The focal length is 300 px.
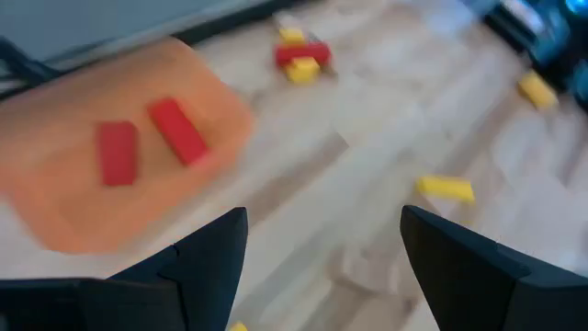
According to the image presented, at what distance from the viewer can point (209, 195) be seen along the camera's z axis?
30.4 centimetres

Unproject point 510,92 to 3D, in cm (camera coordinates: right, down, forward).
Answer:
(38.5, -13.7, 53.1)

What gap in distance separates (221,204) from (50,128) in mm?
168

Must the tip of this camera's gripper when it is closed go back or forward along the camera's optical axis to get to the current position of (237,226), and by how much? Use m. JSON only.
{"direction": "back", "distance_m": 0.018}

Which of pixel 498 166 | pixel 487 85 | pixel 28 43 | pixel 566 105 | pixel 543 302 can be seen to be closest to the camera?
pixel 543 302

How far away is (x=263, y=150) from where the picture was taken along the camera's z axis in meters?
0.34

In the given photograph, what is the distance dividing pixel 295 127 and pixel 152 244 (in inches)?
7.98

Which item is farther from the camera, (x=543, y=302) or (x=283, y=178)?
(x=283, y=178)

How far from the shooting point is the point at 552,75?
573 millimetres

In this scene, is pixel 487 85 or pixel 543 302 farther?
pixel 487 85

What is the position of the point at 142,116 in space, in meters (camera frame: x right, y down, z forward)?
(-0.165, -0.056, 0.317)

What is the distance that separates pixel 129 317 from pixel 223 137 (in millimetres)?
300

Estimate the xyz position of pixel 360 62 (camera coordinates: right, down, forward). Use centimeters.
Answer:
(9.7, -16.1, 45.2)

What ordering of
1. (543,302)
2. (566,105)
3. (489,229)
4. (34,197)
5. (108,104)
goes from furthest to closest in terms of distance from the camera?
(566,105)
(489,229)
(108,104)
(34,197)
(543,302)

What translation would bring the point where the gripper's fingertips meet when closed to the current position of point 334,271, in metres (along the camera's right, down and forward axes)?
(0.029, 0.088, 0.198)

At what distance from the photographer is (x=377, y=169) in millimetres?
377

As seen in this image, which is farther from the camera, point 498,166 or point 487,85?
point 487,85

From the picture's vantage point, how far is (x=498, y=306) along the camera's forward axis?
0.06m

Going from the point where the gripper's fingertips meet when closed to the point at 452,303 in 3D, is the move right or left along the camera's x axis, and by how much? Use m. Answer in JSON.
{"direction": "right", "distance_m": 0.031}

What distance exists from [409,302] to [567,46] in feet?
1.96

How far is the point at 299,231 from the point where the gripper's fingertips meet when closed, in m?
0.21

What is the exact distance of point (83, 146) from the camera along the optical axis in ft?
0.94

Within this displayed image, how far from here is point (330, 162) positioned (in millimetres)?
362

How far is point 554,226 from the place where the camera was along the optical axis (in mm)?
422

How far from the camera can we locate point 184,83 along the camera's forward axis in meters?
0.33

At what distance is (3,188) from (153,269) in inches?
11.11

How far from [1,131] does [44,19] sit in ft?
0.60
